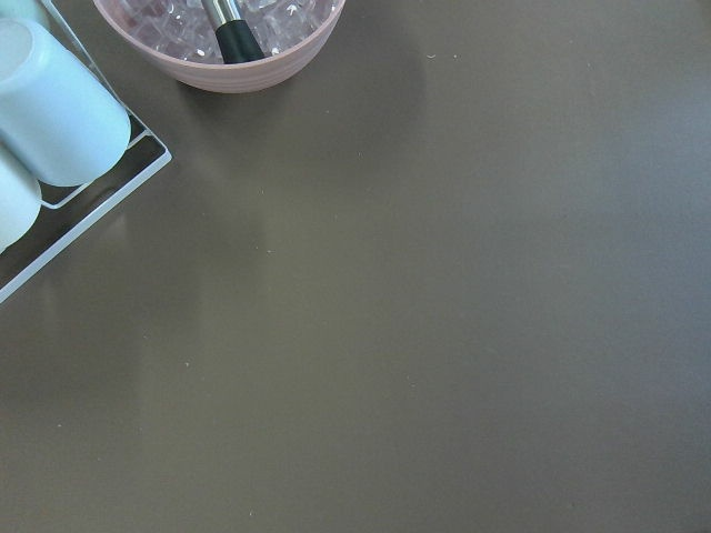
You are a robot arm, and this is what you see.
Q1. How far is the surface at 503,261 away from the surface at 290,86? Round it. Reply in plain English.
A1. approx 25 centimeters

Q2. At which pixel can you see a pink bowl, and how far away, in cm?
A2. 228,78, 38 centimeters

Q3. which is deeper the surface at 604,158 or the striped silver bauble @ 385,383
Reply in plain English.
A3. I can't find the striped silver bauble in this picture.

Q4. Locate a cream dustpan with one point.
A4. No cream dustpan in view, so I can't say.

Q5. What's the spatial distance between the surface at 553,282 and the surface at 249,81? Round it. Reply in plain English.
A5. It's about 30 centimeters.

